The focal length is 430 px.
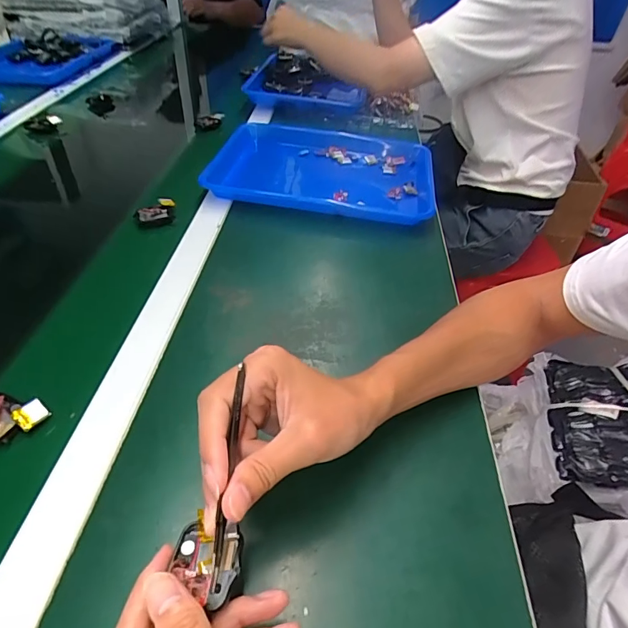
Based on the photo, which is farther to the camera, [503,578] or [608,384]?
[608,384]

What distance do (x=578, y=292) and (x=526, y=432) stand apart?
0.647 m

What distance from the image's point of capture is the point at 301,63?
3.203 ft

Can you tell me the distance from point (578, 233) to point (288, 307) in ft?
4.192

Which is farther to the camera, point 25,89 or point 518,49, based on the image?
point 25,89

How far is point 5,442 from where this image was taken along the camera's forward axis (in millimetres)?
335

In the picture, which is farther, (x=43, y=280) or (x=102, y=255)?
(x=43, y=280)

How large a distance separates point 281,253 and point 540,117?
0.615m

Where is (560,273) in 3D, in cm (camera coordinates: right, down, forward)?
(23.4, -3.9, 40.6)

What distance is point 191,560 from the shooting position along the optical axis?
0.242 metres

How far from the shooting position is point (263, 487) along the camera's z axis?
238 millimetres

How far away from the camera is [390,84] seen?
0.844 meters

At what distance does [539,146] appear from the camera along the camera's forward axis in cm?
83.4

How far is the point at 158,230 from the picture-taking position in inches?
22.22

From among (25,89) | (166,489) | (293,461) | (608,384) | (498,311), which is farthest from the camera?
(25,89)

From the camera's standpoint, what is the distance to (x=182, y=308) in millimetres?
453

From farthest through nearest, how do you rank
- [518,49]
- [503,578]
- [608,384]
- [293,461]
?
[608,384], [518,49], [503,578], [293,461]

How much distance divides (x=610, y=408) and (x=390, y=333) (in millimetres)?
551

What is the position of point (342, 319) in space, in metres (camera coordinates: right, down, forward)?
(0.030, 0.006, 0.456)

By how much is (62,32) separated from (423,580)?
56.36 inches

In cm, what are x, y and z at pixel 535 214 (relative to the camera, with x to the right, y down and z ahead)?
(46.0, -20.6, 88.6)

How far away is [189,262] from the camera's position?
50.7 cm

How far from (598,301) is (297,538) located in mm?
289
